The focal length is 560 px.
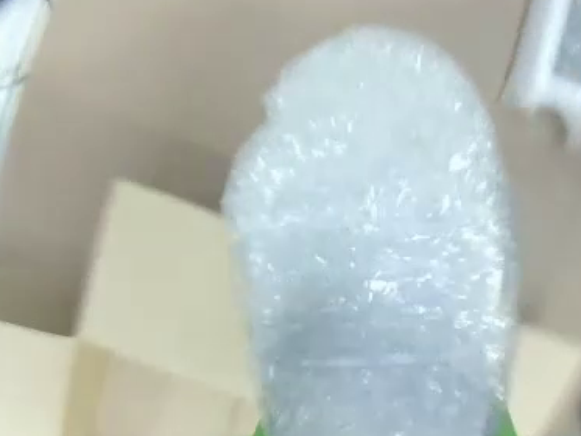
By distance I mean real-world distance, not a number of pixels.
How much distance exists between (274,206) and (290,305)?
0.80 inches

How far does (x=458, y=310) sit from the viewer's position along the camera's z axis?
0.11m

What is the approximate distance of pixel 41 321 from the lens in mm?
482

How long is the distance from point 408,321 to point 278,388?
0.03 metres

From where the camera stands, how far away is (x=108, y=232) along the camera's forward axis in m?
0.35

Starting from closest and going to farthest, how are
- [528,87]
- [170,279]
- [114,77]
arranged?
[170,279] < [528,87] < [114,77]

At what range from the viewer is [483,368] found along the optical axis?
108 mm

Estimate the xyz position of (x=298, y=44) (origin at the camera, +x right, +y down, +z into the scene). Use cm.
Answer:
(0.4, -14.0, 44.3)

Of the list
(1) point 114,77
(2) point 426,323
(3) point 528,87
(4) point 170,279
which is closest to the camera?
(2) point 426,323

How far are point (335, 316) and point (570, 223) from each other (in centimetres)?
42.6

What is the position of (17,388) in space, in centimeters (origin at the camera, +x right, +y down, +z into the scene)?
(-20.3, 12.1, 37.2)

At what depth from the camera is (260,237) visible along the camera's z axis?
0.11 meters

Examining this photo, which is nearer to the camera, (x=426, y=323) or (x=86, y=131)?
(x=426, y=323)

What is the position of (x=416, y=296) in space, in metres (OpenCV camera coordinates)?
(0.024, 0.015, 0.107)

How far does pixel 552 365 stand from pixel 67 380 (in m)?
0.35

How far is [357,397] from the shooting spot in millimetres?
112

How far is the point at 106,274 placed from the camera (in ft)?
1.17

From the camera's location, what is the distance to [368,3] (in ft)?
1.43

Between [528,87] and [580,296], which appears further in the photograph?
[580,296]

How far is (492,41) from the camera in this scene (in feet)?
1.44

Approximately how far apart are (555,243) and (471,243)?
0.41 m

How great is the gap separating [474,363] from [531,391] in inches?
11.92
